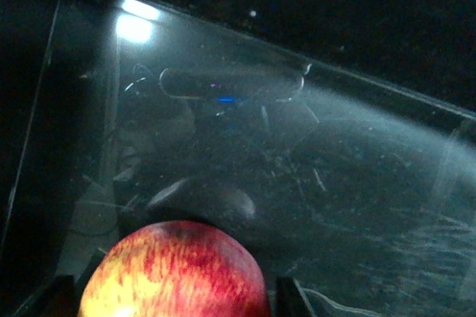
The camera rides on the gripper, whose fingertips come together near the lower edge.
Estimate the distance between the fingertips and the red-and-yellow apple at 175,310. Distance from the claw tips to the red-and-yellow apple at 175,310 is estimated at 58mm.
